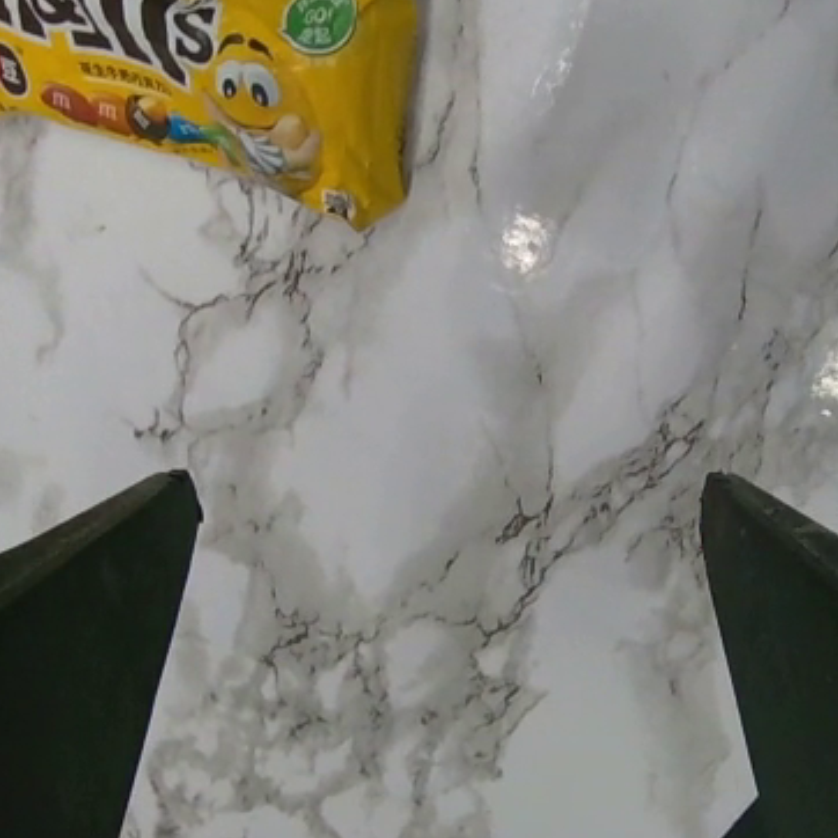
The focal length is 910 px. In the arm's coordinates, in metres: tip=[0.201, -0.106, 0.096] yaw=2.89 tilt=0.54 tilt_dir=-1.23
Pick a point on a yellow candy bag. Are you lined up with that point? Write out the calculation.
Yellow candy bag: at (77, 17)
Going straight down, the gripper lands at: (568, 314)
Offset right in the image ≈ -0.106 m
Offset up in the image ≈ 0.069 m
Image right, in the arm's axes = (cos(yaw), sin(yaw)) = (cos(2.89), sin(2.89)) = (-0.969, 0.249)
Image up, in the arm's axes = (-sin(yaw), cos(yaw)) = (-0.249, -0.969)
Move = offset right × image right + offset up × image up = -0.106 × (-0.969, 0.249) + 0.069 × (-0.249, -0.969) = (0.086, -0.093) m
Goal = tip + move = (0.201, -0.106) + (0.086, -0.093) = (0.287, -0.199) m
Length of the move = √(0.086² + (-0.093)²) = 0.127 m
Lined up (within 0.02 m)? 0.127 ≥ 0.02, so no
